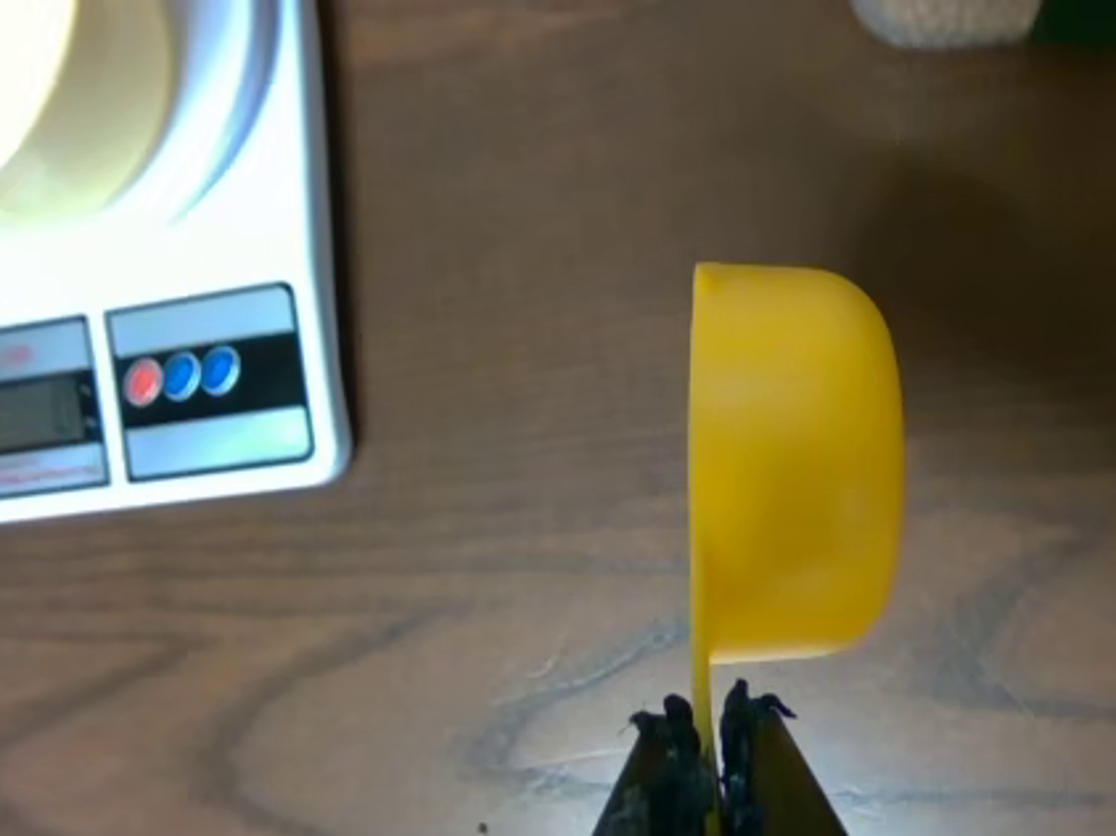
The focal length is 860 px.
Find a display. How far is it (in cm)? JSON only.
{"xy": [11, 419], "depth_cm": 27.8}
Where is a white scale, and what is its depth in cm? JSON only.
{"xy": [122, 369], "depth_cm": 27.0}
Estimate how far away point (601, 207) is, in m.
0.266
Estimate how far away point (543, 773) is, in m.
0.257
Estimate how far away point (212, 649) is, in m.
0.279
